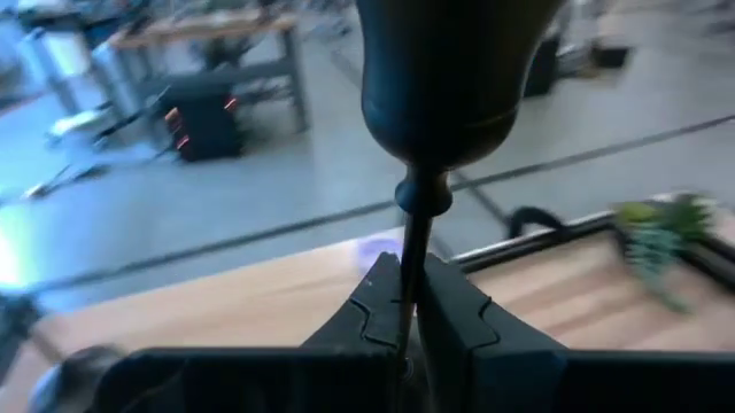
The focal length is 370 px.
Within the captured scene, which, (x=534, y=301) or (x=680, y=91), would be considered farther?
(x=680, y=91)

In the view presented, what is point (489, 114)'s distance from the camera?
68 mm

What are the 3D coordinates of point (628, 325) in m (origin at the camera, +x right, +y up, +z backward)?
(0.353, -0.157, -0.502)

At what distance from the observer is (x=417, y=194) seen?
0.083 meters

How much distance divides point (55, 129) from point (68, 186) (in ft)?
2.868

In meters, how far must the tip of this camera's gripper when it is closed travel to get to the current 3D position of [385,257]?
0.011

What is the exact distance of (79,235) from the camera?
209.9 centimetres

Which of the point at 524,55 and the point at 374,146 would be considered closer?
the point at 524,55

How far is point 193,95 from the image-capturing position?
2507mm

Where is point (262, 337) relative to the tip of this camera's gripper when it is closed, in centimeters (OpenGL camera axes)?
(-10.7, -9.6, -22.5)

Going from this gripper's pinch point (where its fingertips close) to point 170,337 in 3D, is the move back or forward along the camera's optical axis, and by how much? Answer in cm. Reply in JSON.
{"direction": "forward", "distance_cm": 22.9}

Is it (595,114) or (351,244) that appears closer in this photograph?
(351,244)

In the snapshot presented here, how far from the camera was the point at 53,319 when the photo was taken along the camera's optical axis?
365 millimetres

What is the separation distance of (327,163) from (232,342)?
234.8cm

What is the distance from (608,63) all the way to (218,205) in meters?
3.991

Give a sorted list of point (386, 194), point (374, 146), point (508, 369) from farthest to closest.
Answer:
1. point (374, 146)
2. point (386, 194)
3. point (508, 369)

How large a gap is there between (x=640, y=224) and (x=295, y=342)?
0.538 meters

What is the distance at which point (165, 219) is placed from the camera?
7.165ft

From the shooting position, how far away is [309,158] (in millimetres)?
2702

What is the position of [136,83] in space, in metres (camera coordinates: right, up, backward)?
(-1.598, 0.869, -2.525)

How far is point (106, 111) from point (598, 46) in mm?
4567

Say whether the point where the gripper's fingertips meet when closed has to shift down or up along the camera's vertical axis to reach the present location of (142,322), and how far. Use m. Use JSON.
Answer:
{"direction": "down", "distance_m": 0.089}

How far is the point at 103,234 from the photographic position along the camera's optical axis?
2099 millimetres

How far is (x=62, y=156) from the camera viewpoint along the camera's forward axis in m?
2.873

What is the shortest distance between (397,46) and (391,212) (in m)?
2.090

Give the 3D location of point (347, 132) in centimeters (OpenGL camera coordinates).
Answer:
(-17.9, 62.5, -300.5)

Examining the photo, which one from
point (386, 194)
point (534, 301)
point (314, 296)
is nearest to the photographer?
point (314, 296)
